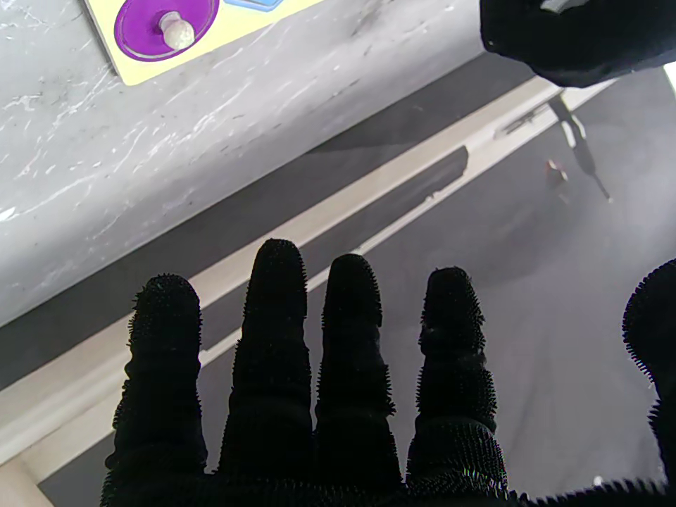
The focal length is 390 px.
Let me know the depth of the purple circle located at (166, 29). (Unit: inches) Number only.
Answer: 6.6
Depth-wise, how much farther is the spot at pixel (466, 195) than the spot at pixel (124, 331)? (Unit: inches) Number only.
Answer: 8.8
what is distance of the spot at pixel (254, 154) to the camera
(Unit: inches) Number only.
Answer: 17.0
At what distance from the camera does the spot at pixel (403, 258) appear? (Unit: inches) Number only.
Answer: 23.8
